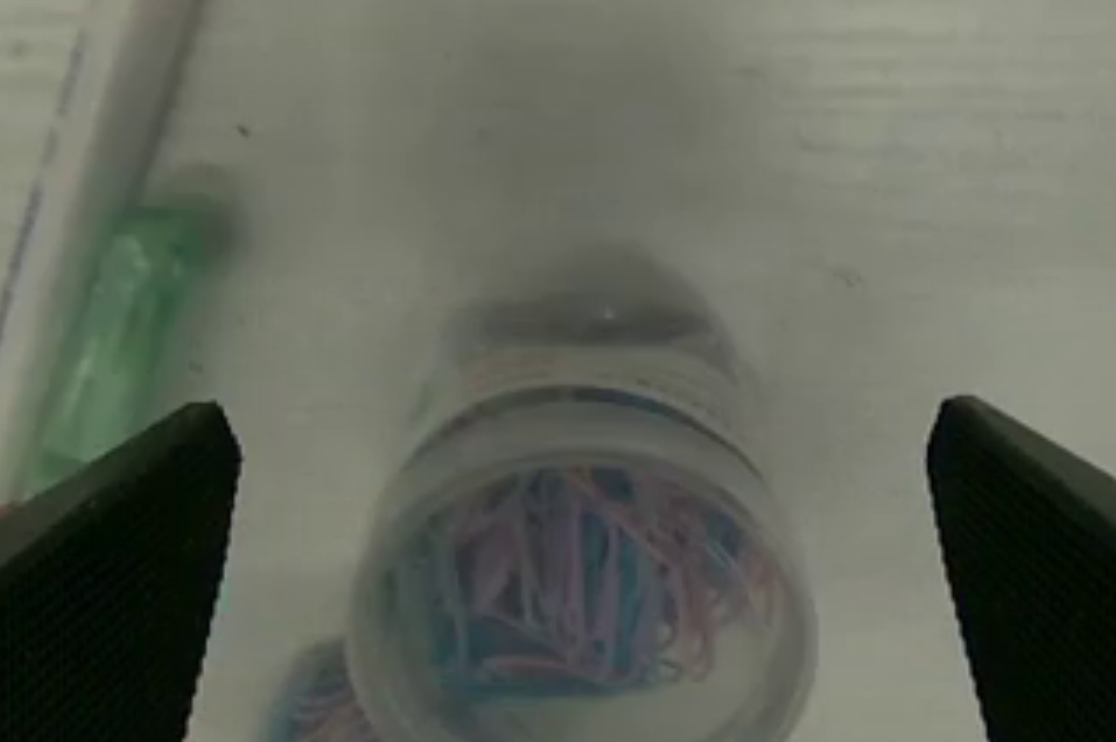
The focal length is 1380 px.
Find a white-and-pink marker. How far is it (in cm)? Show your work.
Location: (120, 82)
Edge pixels: (22, 218), (103, 242)
Apparent size = sqrt((103 - 22)^2 + (242 - 218)^2) = 84 px
True size ≈ 1.2 cm
Distance = focal length * true size / apparent size = 1380 * 1.2 / 84 = 19.7 cm
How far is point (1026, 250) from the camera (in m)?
0.21
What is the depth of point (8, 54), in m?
0.19
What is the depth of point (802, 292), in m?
0.21
